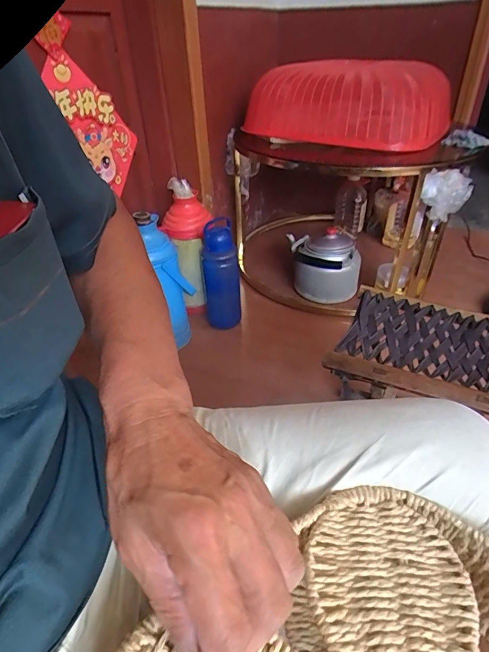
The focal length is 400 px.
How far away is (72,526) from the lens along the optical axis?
0.874 feet

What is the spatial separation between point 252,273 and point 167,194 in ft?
1.39

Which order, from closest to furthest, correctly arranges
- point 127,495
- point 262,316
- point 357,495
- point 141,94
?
point 127,495
point 357,495
point 141,94
point 262,316

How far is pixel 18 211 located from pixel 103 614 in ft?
0.88

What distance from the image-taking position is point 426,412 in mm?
342

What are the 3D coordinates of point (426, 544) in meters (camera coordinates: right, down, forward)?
(0.130, 0.156, 0.283)

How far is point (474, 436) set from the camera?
319mm

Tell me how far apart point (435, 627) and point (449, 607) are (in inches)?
0.67

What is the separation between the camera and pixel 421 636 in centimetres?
23.9

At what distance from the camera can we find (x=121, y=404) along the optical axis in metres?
0.25

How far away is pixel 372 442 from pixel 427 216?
0.88 m

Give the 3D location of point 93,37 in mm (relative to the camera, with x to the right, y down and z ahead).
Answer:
(-342, -655, 900)

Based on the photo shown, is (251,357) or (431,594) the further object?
(251,357)

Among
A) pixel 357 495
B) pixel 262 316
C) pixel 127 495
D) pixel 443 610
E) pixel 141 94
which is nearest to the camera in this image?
pixel 127 495

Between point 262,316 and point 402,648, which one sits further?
point 262,316

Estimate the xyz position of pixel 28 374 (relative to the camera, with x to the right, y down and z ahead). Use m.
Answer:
(-0.119, 0.027, 0.219)

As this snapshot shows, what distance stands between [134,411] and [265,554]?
11.1 centimetres

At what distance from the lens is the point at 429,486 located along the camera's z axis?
30.4cm

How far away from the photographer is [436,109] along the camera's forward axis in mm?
935

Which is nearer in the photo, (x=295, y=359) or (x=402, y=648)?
(x=402, y=648)

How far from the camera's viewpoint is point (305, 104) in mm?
1016

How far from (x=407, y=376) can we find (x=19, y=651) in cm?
53.2

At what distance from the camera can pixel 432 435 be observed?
0.32 meters
